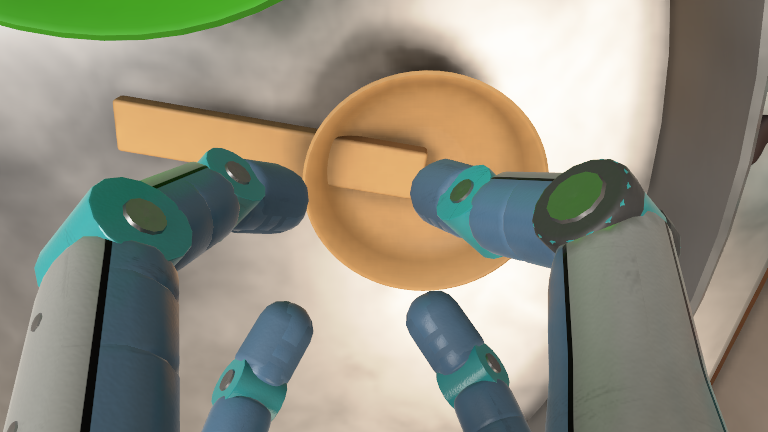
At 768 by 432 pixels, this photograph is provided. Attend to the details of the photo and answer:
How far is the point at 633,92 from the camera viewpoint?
0.855 feet

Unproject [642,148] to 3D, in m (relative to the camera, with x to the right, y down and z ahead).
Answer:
(0.145, -0.038, 0.277)

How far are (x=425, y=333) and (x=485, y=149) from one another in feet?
0.500

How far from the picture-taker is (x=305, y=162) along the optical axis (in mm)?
236

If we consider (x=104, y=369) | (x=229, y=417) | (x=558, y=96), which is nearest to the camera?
(x=104, y=369)

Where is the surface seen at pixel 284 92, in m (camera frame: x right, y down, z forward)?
(-0.051, -0.064, 0.255)

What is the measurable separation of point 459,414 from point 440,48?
0.182 meters

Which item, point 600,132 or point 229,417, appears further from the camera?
point 600,132

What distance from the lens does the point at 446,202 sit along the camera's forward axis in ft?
0.318

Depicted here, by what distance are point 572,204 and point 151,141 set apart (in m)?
0.239

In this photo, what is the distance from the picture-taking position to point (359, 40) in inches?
9.56

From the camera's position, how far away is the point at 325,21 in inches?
9.36

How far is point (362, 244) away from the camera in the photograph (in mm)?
277

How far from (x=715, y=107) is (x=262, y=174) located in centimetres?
23.0

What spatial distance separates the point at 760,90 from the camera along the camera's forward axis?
0.206m

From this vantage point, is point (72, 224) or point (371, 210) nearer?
point (72, 224)

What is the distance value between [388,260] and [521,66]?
12.5 cm

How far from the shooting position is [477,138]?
10.10 inches

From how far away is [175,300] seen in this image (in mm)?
63

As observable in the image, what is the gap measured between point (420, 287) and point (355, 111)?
10.1cm

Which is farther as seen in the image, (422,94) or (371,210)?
(371,210)

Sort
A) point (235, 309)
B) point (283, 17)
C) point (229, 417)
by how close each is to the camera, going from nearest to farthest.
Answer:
point (229, 417) → point (283, 17) → point (235, 309)

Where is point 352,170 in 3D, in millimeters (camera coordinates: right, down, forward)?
(-16, -24, 257)
